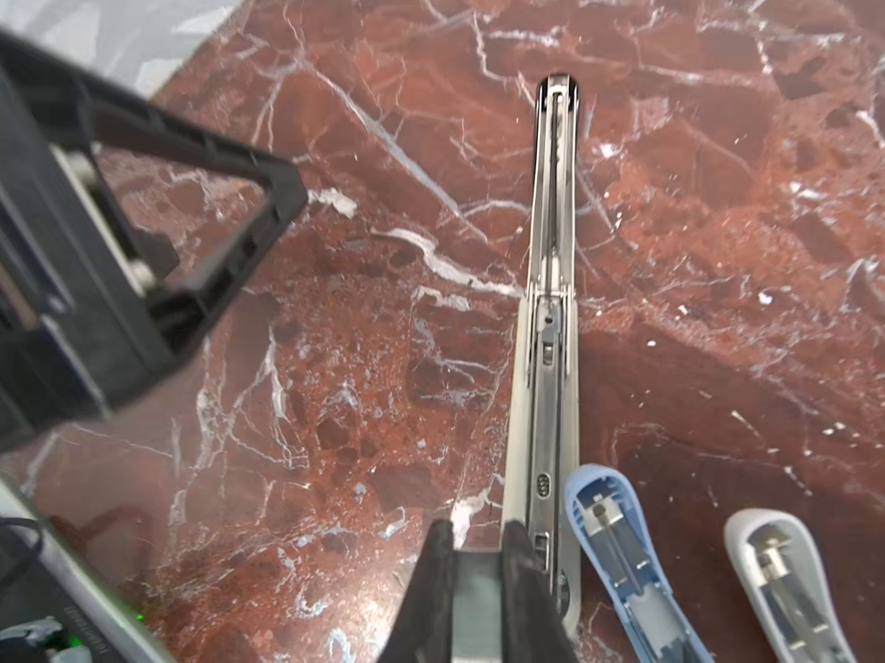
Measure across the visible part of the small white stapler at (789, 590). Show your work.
Physical span: about 2.9 cm
Opposite edges: (752, 607), (825, 574)
Span in the image = sqrt((825 - 752)^2 + (607 - 574)^2) = 80 px
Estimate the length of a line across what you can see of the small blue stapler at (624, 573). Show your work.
Physical span: about 2.4 cm
Opposite edges: (603, 584), (657, 559)
Span in the image = sqrt((657 - 603)^2 + (584 - 559)^2) = 60 px
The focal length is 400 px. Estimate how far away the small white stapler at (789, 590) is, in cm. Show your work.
Distance from the camera = focal length * physical span / span in the image = 400 * 2.9 / 80 = 14.5 cm
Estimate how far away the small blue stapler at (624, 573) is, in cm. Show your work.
Distance from the camera = focal length * physical span / span in the image = 400 * 2.4 / 60 = 16.0 cm
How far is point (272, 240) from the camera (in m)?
0.125
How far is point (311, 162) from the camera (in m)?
0.293
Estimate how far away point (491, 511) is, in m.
0.196
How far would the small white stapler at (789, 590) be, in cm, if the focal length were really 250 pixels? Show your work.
Distance from the camera = focal length * physical span / span in the image = 250 * 2.9 / 80 = 9.1 cm
